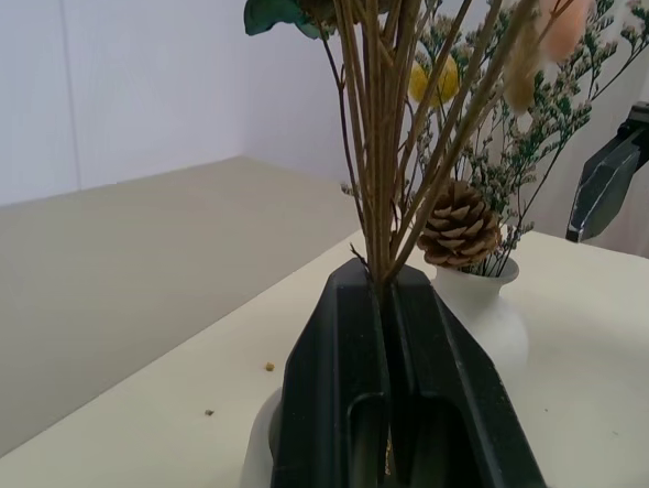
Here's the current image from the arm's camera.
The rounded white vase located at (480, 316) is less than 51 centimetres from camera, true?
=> yep
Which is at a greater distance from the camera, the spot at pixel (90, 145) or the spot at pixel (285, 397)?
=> the spot at pixel (90, 145)
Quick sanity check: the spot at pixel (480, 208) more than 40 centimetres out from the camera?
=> nope
